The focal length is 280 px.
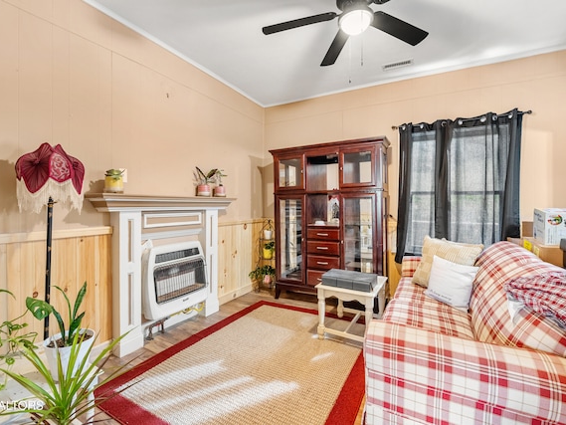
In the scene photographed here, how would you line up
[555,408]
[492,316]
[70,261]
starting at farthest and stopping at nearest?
1. [70,261]
2. [492,316]
3. [555,408]

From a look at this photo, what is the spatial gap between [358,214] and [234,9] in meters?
2.36

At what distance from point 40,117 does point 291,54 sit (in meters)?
2.25

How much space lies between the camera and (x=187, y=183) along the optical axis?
297 cm

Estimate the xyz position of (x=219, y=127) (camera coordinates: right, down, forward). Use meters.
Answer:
(-0.79, -1.04, 3.41)

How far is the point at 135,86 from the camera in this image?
2.43 metres

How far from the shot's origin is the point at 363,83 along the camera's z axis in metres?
3.57

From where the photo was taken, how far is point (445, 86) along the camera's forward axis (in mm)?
3244

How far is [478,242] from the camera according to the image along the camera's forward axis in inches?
120

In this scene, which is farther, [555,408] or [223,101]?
[223,101]

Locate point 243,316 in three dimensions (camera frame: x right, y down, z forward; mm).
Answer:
(-442, 1132, 3037)

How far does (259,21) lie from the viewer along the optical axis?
2.35 meters

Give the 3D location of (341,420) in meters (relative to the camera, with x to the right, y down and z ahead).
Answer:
(0.33, 1.18, 1.60)

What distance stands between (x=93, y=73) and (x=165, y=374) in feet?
7.71

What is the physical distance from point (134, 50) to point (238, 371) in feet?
9.20

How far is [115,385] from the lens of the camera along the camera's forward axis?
183 cm

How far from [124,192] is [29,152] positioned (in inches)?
26.7

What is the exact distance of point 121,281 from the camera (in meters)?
2.23

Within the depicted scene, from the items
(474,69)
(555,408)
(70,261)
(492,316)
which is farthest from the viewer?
(474,69)

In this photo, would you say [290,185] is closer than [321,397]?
No

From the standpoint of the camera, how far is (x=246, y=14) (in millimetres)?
2250

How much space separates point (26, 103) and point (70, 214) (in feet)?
2.57

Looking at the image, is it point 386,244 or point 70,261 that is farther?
point 386,244
